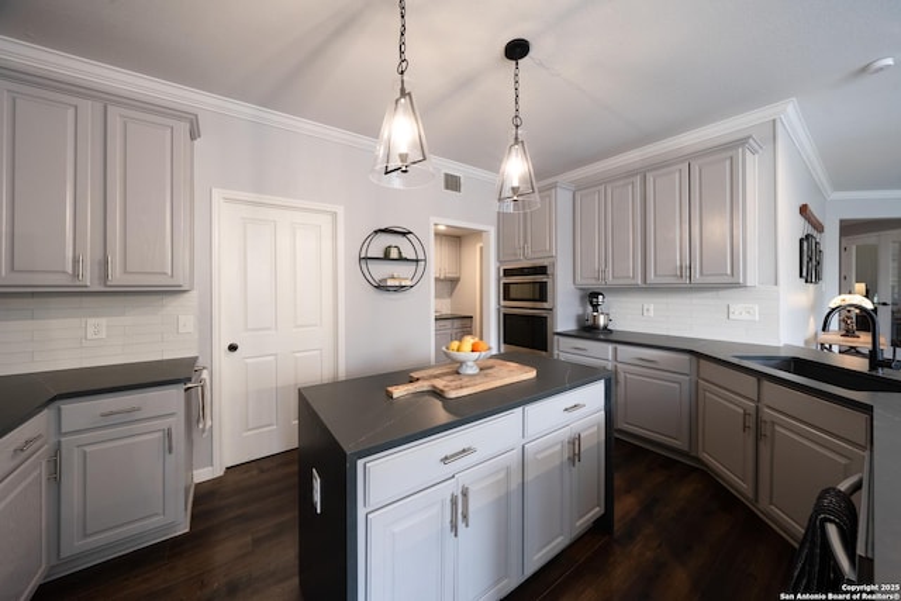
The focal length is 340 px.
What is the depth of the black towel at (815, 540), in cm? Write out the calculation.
Opposite edges: (836, 486), (811, 594)
Real span: about 17.7 cm
Span in pixels = sqrt((836 - 811)^2 + (594 - 486)^2) = 111 px
Distance = focal length * real span / span in pixels = 340 * 17.7 / 111 = 54.2 cm
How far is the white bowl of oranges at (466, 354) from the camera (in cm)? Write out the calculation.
Opposite edges: (454, 340), (476, 373)
Real span: about 19.2 cm
Span in pixels = sqrt((476 - 454)^2 + (373 - 340)^2) = 40 px
Distance = focal length * real span / span in pixels = 340 * 19.2 / 40 = 163.2 cm
